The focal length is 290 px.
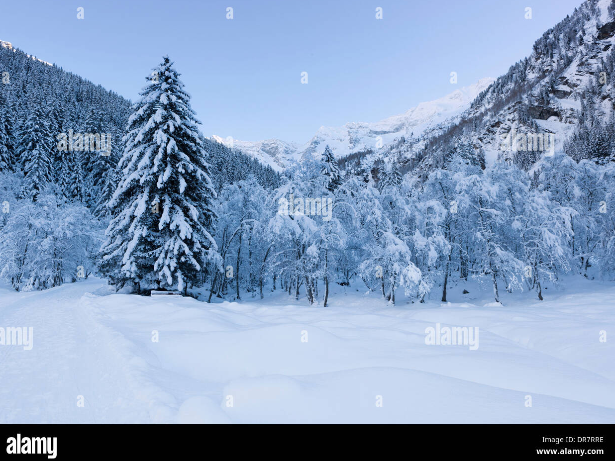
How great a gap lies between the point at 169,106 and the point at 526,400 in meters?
20.7

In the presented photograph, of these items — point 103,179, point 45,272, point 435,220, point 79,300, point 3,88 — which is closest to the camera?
point 79,300

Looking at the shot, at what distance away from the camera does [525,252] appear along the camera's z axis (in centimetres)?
2163

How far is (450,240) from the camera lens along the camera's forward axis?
2329cm

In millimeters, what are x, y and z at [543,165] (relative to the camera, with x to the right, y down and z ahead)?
(25078, -6870, 30698)

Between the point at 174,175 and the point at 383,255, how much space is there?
564 inches

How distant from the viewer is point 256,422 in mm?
3519

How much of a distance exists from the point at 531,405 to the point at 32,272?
38468 mm

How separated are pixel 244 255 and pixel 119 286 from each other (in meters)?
14.6

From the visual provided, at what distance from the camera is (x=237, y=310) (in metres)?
13.2

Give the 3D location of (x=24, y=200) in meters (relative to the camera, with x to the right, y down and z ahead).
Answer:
(-31.32, -3.29, 31.42)

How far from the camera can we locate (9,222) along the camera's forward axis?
26.9m

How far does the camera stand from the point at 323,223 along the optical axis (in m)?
19.4

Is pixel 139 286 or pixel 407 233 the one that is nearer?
pixel 139 286

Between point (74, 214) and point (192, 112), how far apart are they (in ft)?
66.6

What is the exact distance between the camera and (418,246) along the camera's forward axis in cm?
1949

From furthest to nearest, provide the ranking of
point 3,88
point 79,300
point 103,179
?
point 3,88 → point 103,179 → point 79,300

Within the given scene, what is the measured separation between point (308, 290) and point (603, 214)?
1108 inches

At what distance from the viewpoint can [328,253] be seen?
20.3m

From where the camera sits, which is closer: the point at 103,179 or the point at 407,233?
the point at 407,233

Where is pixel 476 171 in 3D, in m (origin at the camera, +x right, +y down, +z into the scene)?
(13.86, -4.79, 23.55)

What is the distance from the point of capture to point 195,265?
54.3ft

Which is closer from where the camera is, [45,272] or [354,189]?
[354,189]
